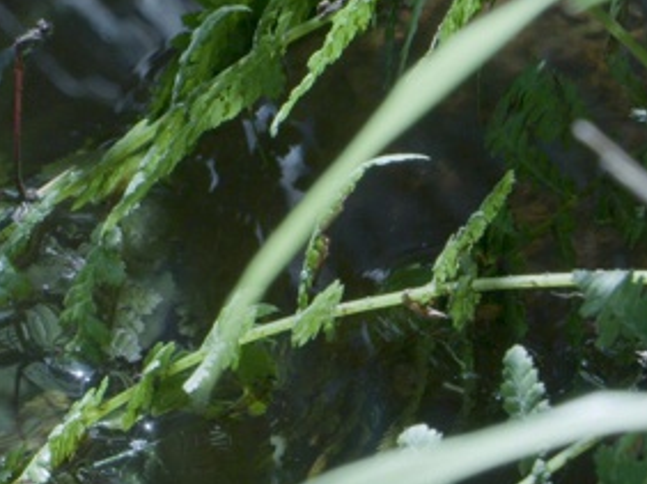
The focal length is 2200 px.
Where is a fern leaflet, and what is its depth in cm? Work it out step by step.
Location: (464, 255)
Endpoints: (453, 324), (510, 170)
Span in pixels = sqrt((510 - 453)^2 + (324 - 170)^2) = 164 px
True span ≈ 3.5 cm
Distance = focal length * true span / span in pixels = 2200 * 3.5 / 164 = 47.0 cm
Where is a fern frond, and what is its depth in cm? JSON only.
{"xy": [33, 478], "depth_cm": 49.8}
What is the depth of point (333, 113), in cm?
64.9
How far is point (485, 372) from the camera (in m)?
0.551
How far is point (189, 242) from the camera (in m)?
0.621
